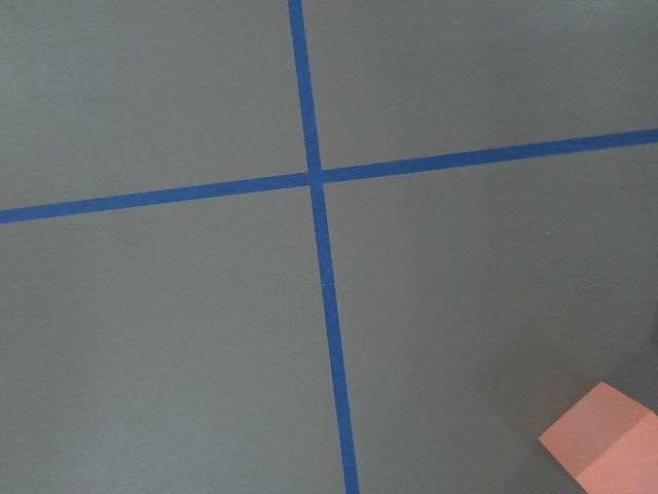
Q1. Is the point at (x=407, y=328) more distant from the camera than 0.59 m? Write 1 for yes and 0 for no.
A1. 0

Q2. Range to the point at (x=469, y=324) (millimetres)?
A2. Estimated at 353 mm.

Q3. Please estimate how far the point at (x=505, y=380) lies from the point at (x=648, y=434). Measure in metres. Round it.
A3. Roughly 0.09 m in a straight line.

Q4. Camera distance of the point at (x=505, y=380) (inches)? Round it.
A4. I'd say 14 in.

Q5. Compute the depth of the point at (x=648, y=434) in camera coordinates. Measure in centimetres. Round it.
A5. It's about 29 cm away.

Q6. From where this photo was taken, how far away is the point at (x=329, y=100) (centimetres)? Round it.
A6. 35 cm or so.

